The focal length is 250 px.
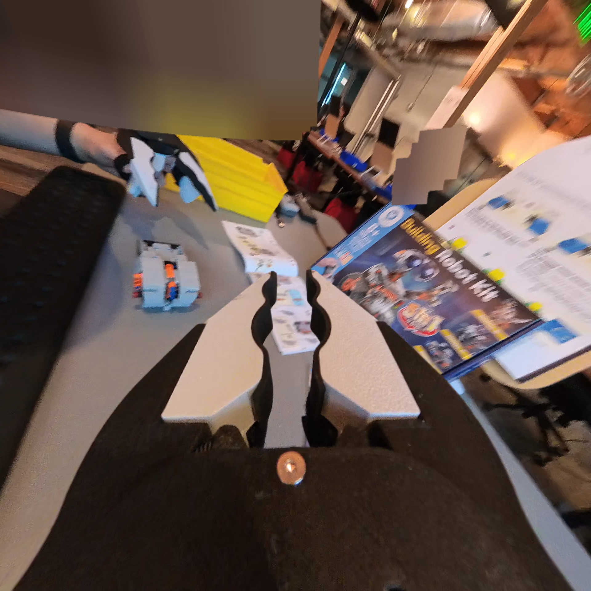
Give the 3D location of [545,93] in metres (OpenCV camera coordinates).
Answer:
(4.750, -3.843, 4.715)

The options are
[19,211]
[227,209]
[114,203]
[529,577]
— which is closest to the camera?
[529,577]

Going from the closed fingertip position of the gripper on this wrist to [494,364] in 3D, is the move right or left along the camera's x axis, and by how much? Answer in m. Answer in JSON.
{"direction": "right", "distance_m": 0.295}

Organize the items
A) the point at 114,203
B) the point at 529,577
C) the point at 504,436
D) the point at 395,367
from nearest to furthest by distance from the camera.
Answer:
1. the point at 529,577
2. the point at 395,367
3. the point at 114,203
4. the point at 504,436

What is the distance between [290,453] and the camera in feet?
0.17

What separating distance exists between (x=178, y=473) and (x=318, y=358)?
0.153 feet

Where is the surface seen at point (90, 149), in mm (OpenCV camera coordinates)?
(-296, -211, 358)

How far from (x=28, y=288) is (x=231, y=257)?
29.0 centimetres

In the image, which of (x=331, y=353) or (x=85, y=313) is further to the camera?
(x=85, y=313)

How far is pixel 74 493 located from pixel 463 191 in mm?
635

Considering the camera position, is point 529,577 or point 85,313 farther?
point 85,313

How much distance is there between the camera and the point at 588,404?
42.71 inches

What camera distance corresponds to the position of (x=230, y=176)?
22.25 inches

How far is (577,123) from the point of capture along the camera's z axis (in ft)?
15.88

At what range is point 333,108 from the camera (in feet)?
10.54

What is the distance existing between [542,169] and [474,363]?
1.201ft

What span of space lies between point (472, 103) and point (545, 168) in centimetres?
649.4

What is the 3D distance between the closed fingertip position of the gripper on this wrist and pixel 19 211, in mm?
391

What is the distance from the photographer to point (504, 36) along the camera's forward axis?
8.273 feet

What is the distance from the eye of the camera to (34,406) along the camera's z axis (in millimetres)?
199

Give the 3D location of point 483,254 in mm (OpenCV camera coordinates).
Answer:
(326, -71, 429)

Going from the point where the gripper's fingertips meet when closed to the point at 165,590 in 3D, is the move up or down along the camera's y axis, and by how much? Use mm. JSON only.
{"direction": "down", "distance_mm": 57}

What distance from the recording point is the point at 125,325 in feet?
0.95

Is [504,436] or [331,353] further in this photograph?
[504,436]

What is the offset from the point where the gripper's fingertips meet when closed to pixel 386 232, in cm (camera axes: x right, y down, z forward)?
(17.5, -10.8, 32.1)

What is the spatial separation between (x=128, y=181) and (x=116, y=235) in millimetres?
89

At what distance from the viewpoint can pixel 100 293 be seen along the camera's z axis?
12.00 inches
